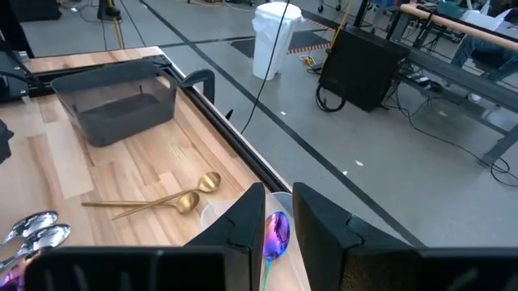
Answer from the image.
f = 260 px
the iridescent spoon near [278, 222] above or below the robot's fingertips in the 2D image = below
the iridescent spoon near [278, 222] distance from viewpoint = 0.374 m
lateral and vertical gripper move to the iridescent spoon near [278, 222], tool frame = 0.019 m to the right, then 0.176 m down
